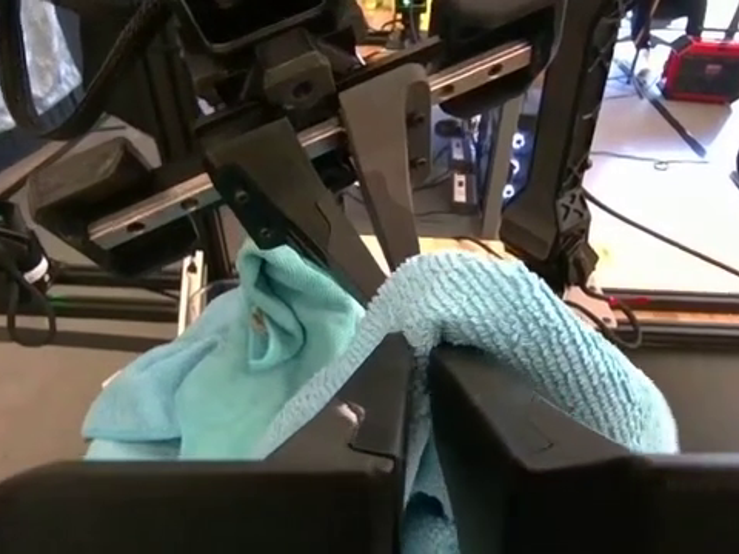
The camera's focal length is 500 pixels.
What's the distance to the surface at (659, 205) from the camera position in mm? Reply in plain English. The estimated depth of the surface at (659, 205) from the camera is 2354 mm.
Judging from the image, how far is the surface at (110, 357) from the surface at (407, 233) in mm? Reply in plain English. The surface at (110, 357) and the surface at (407, 233) are 1738 mm apart.
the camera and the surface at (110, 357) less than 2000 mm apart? Yes
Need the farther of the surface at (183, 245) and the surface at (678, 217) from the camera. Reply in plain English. Comparing the surface at (678, 217) and the surface at (183, 245), the more distant object is the surface at (678, 217).
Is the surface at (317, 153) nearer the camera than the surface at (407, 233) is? No
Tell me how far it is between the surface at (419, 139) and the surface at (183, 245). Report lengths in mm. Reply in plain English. The distance from the surface at (419, 139) to the surface at (183, 245) is 102 mm.
